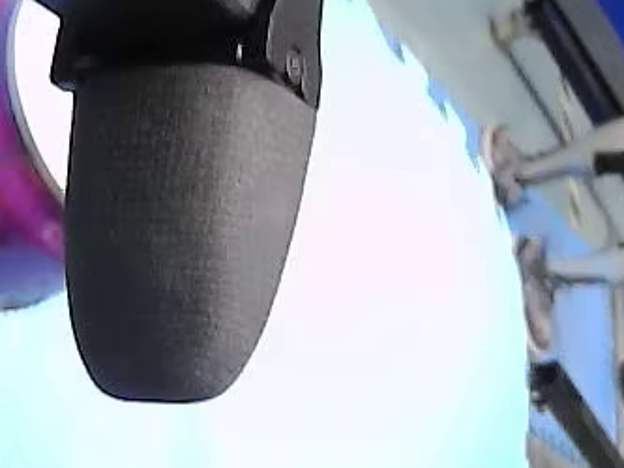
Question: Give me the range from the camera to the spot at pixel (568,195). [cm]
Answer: 283.8

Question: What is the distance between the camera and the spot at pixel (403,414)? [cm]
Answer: 66.3

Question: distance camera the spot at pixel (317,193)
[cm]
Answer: 62.2

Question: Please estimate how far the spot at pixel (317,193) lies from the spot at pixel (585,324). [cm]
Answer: 219.2

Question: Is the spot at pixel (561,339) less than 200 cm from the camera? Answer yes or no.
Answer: No

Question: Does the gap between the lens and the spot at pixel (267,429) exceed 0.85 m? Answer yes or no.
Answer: No

